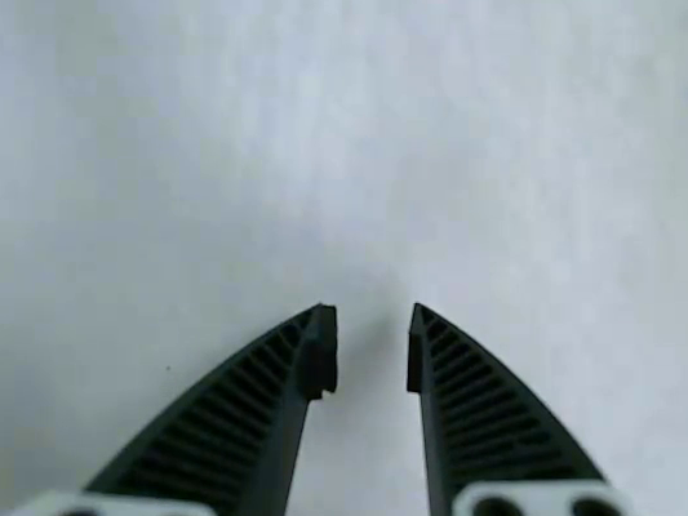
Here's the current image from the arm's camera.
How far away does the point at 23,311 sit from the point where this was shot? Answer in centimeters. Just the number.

15.4

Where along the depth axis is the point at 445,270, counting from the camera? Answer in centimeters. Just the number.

13.5

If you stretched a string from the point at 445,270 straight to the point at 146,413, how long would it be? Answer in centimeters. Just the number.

8.3

